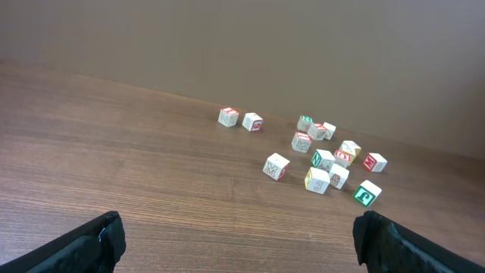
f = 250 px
Does a 2.3 inches opening suffice to grasp the pale cube seen at (367, 192) across its width? Reply YES or NO. YES
Looking at the white cube seen at (317, 179), how wide is it? Use inches. Reply in plain English. 1.5 inches, roughly.
How far from the camera would you say the white cube seen at (317, 179) is? Use inches. Reply in plain English. I'd estimate 15.5 inches.
